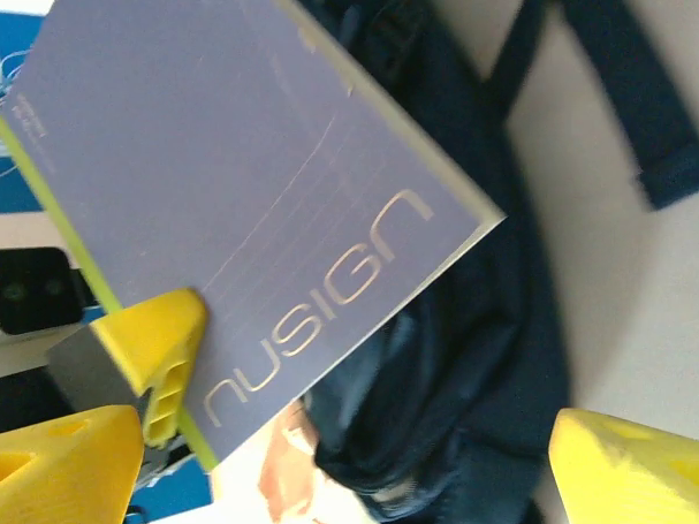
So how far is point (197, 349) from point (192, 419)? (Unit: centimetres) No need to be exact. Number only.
3
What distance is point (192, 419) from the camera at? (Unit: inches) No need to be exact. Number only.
7
